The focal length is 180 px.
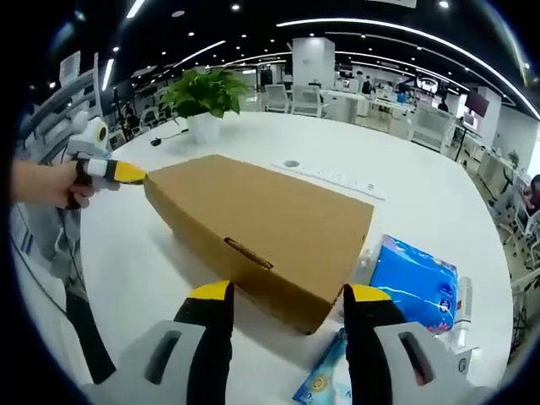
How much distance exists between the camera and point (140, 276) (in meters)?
0.214

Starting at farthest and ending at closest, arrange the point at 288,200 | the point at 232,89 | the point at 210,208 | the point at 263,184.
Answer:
the point at 232,89
the point at 263,184
the point at 288,200
the point at 210,208

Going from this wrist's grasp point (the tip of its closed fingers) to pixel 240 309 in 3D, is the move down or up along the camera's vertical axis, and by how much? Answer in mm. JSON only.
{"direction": "down", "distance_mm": 76}

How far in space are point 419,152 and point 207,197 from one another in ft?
2.774

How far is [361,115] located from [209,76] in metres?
4.838

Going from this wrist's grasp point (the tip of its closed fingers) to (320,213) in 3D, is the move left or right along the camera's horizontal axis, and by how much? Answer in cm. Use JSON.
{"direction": "right", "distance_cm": 2.2}

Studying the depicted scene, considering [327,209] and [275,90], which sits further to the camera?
[275,90]

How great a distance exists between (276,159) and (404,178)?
1.247ft

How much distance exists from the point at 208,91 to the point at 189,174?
50.4 cm

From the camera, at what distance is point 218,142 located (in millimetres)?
658

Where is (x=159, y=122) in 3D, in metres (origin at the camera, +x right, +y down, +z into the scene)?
(-3.959, -2.642, 4.200)

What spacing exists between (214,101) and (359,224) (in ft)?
2.151

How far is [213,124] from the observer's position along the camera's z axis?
634 millimetres

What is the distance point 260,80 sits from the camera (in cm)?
512.4

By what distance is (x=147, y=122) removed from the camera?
4.001m

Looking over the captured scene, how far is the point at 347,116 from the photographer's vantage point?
2.758 meters

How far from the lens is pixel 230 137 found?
0.693 m

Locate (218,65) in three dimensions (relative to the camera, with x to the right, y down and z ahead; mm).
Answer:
(-2535, -5527, 5056)

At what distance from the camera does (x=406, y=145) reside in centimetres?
64.5

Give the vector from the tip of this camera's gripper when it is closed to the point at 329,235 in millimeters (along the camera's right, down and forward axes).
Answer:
(24, -32, 5)

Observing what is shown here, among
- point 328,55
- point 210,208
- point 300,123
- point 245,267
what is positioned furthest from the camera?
point 328,55

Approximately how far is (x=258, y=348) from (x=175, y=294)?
0.140 m

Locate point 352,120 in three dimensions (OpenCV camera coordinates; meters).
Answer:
(1.367, -1.694, 3.062)

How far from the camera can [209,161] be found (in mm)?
265

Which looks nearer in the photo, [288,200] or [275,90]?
[288,200]

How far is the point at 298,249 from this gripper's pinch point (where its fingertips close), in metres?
0.028

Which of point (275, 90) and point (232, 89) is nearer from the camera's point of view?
point (232, 89)
